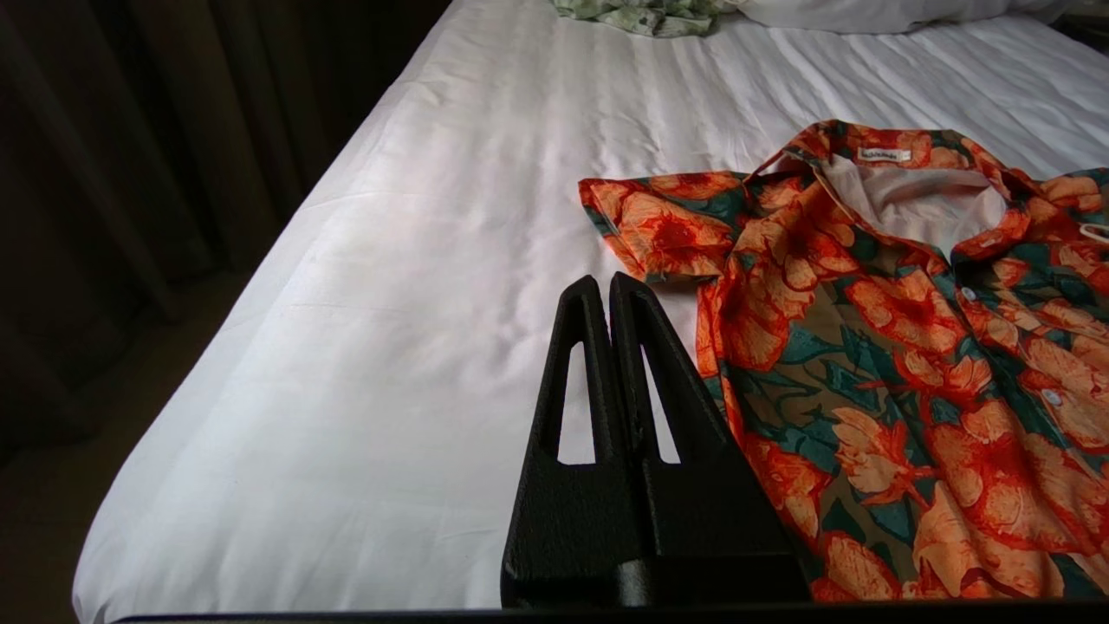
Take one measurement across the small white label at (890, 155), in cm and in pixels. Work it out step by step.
Real span ≈ 5.9 cm
Opposite edges: (859, 154), (911, 156)
Span in pixels = √((911 - 859)² + (156 - 154)²) = 52 px
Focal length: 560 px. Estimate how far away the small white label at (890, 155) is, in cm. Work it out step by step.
Distance from the camera = focal length · real span / span in pixels = 560 · 5.9 / 52 = 63.5 cm
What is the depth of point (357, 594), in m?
0.245
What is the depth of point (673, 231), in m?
0.493
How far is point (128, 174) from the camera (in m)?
1.087
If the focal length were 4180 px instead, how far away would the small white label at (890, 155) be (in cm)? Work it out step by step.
Distance from the camera = focal length · real span / span in pixels = 4180 · 5.9 / 52 = 474.3 cm
